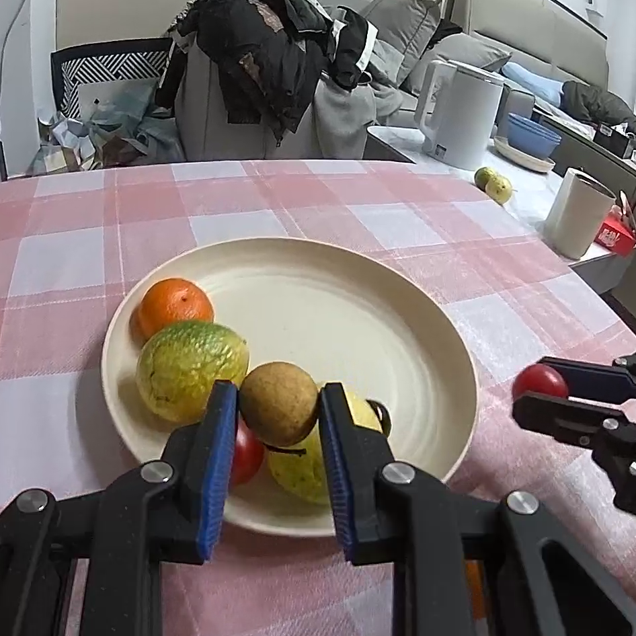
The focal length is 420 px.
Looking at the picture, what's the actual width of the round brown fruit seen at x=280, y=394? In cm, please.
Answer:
about 2.3 centimetres
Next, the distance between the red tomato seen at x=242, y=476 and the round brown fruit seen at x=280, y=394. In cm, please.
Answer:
about 9.5 centimetres
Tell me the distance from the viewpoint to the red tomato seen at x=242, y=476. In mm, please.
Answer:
about 186 millimetres
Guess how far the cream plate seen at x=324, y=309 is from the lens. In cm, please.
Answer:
about 31.8 centimetres
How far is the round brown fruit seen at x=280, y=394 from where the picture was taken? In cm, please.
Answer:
about 11.6 centimetres
